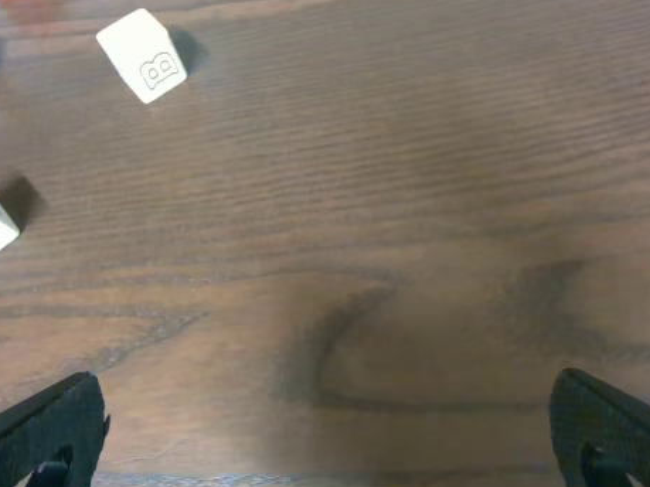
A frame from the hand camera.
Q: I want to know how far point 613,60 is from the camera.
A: approximately 23.2 centimeters
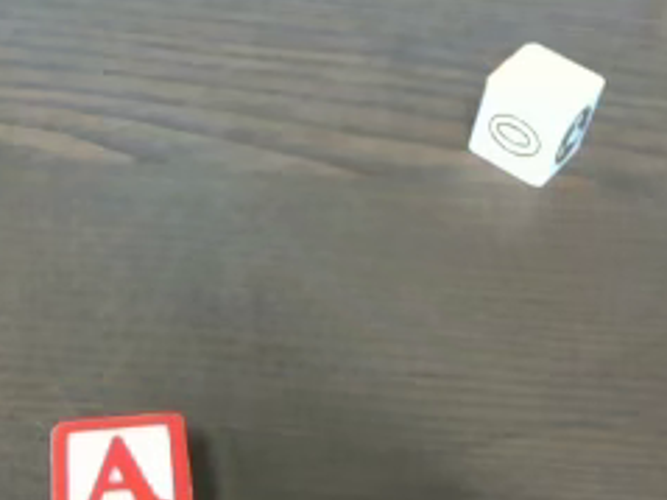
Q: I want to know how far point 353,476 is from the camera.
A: approximately 23.2 centimeters
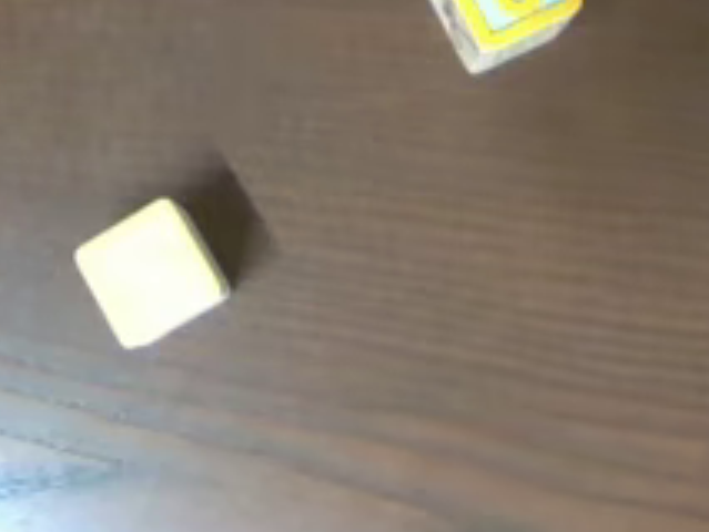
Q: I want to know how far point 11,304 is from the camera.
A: approximately 30.9 centimeters
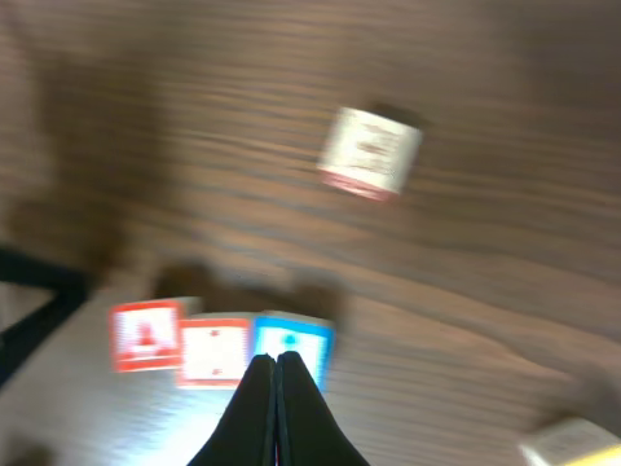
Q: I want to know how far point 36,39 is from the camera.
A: approximately 23.2 centimeters
